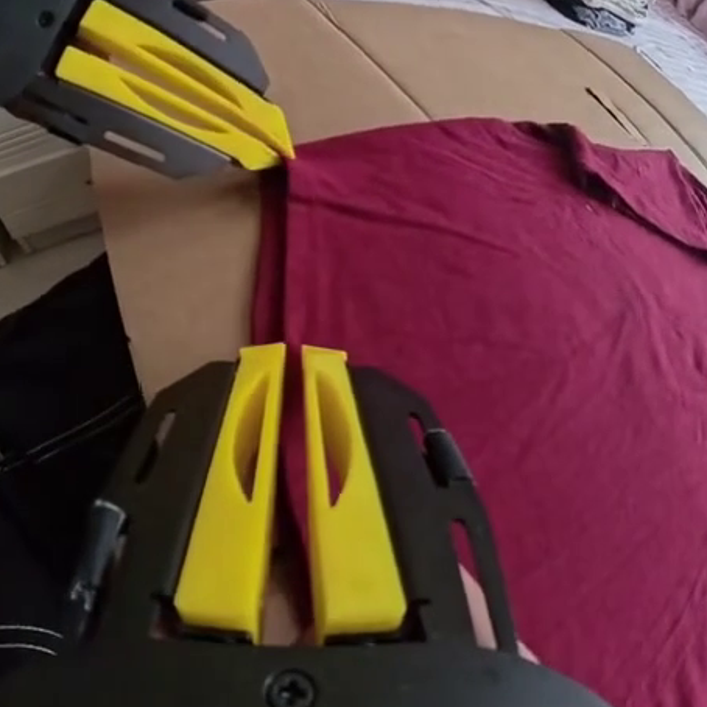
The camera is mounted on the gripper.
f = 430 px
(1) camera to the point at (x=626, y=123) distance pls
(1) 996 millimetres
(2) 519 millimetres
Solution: 2
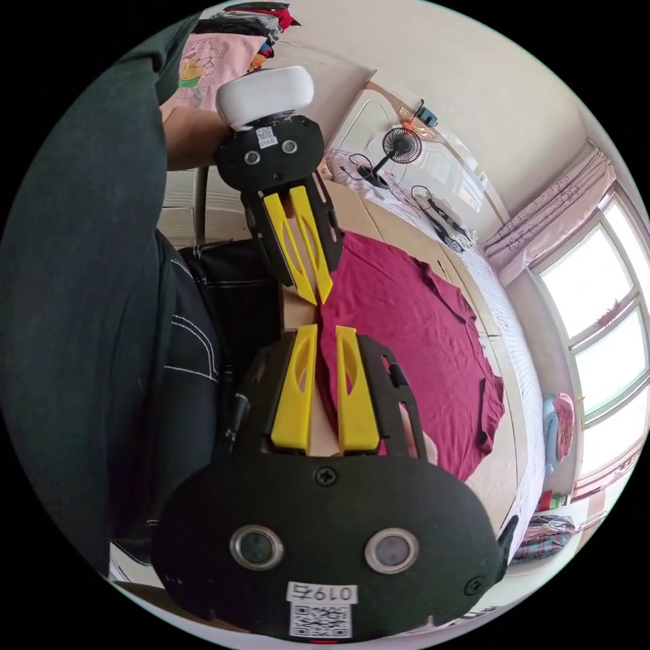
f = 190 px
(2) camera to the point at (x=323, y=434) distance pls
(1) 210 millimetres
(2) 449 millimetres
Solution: 1
